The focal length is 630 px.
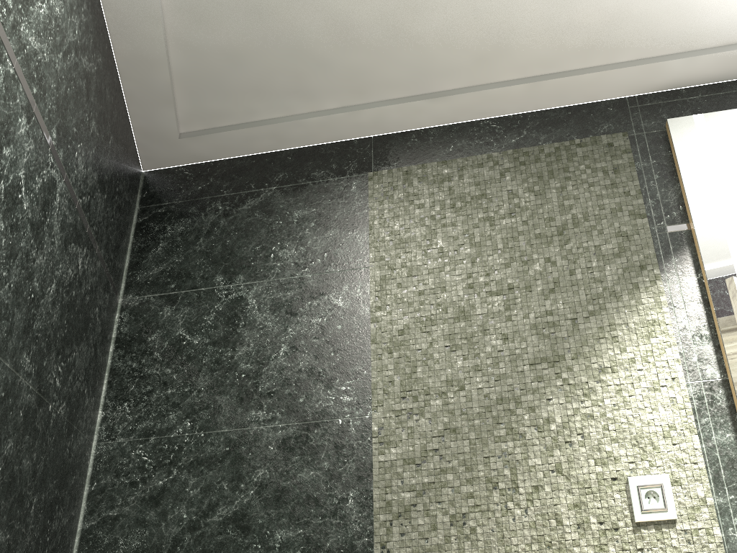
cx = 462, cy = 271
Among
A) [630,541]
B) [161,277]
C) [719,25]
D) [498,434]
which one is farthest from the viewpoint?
[161,277]

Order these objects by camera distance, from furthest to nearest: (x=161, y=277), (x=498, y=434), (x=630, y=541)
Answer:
(x=161, y=277)
(x=498, y=434)
(x=630, y=541)

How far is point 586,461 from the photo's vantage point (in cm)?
197

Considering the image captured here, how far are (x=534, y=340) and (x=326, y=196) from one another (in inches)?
41.0

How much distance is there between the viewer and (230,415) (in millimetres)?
2229

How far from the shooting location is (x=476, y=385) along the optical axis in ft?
6.98

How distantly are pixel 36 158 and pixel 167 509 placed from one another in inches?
48.7

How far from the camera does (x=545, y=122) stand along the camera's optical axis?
2.53 m

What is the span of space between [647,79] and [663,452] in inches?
54.9

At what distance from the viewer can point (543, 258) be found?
228 centimetres

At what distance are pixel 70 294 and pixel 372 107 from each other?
124 centimetres

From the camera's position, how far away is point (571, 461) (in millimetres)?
1979

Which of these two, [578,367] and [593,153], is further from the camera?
[593,153]

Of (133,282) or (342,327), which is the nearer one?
(342,327)

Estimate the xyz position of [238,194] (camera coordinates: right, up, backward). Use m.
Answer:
(-0.94, 0.32, -2.63)

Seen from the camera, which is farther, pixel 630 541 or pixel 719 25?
pixel 719 25

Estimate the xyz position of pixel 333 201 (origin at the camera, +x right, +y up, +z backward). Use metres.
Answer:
(-0.52, 0.28, -2.53)

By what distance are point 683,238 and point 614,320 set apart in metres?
0.40

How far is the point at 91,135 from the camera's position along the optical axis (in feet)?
6.45

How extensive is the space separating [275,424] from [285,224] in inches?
31.5

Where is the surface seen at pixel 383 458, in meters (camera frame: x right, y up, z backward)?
(-0.26, -0.62, -2.08)

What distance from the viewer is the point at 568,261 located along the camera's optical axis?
2263 mm

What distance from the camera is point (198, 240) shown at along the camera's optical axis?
2.56 metres
